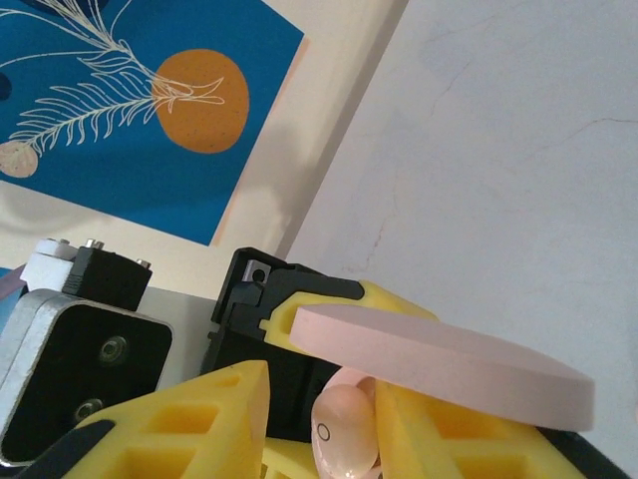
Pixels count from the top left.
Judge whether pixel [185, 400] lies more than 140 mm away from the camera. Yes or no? No.
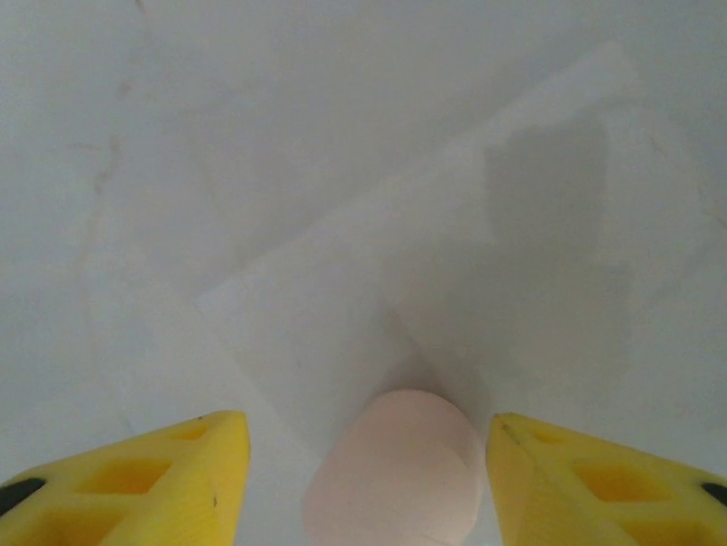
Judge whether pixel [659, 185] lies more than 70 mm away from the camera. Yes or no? Yes.
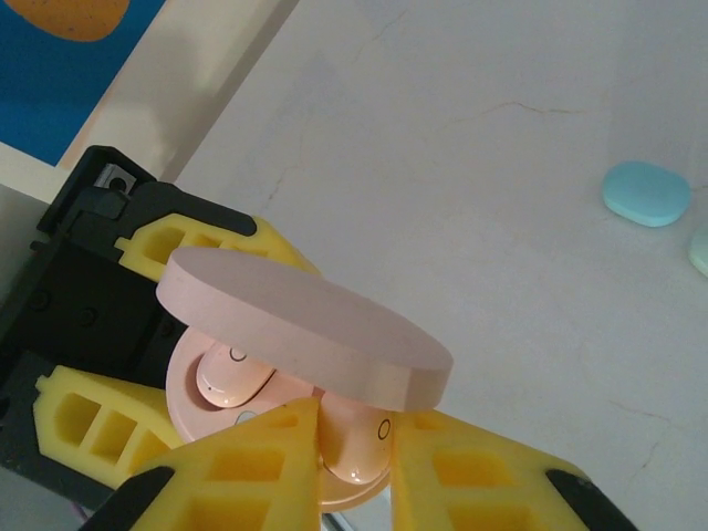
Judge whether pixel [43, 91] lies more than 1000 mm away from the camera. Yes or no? No.
